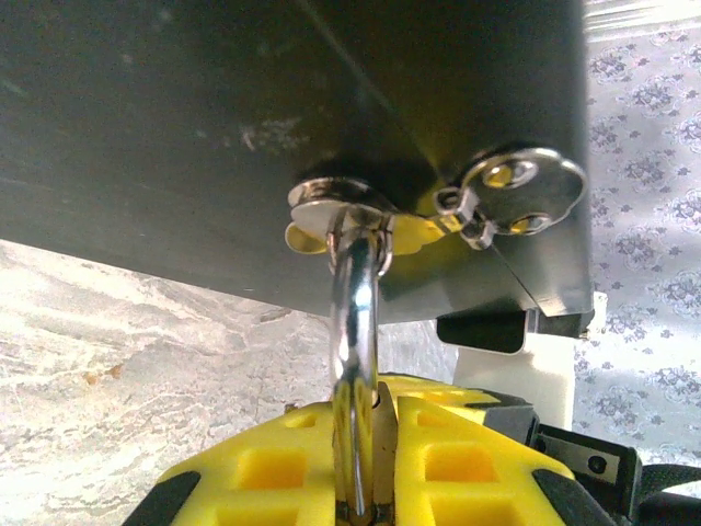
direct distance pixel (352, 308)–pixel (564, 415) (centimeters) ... 14.4
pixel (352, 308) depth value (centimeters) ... 6.4
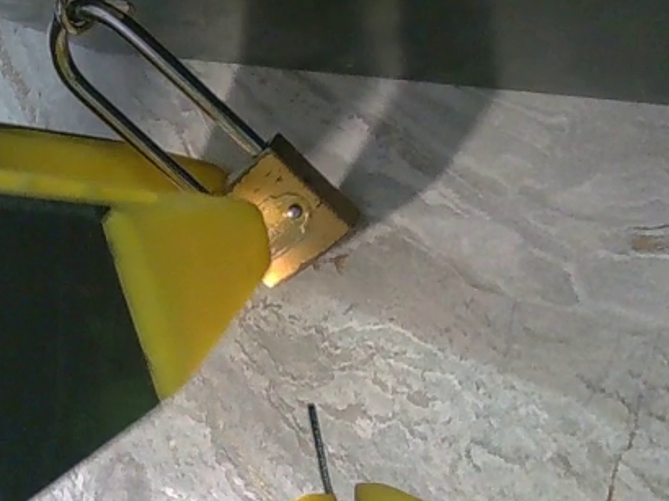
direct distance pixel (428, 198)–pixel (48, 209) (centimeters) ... 7.5
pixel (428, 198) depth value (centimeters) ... 13.6
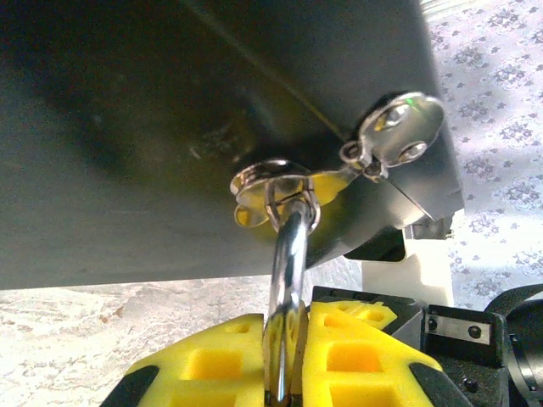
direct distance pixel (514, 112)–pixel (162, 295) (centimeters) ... 71.1
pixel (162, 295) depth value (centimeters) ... 17.8
